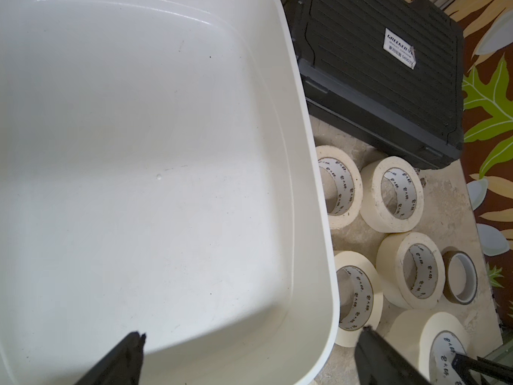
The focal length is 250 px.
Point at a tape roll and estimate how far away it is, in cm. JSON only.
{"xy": [406, 190], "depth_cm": 44.0}
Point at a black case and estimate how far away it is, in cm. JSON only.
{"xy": [396, 106], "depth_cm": 37.7}
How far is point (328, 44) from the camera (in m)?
0.343
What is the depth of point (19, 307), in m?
0.231
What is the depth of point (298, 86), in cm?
29.3
